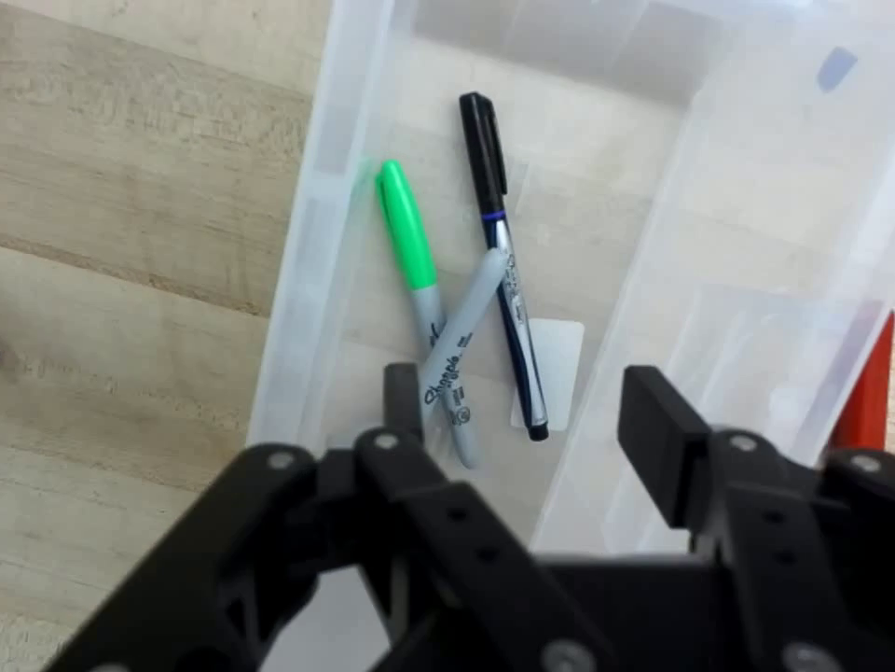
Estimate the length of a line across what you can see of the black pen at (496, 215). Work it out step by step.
Real size ≈ 14.4 cm
Endpoints: (474, 93), (537, 441)
Apparent size = √((537 − 474)² + (441 − 93)²) = 354 px
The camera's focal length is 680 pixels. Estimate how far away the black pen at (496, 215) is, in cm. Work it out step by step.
Depth = focal length × real size ÷ apparent size = 680 × 14.4 ÷ 354 = 27.7 cm
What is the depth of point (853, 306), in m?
0.18
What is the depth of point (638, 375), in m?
0.16
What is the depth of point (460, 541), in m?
0.09
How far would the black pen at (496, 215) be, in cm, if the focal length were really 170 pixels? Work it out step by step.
Depth = focal length × real size ÷ apparent size = 170 × 14.4 ÷ 354 = 6.9 cm
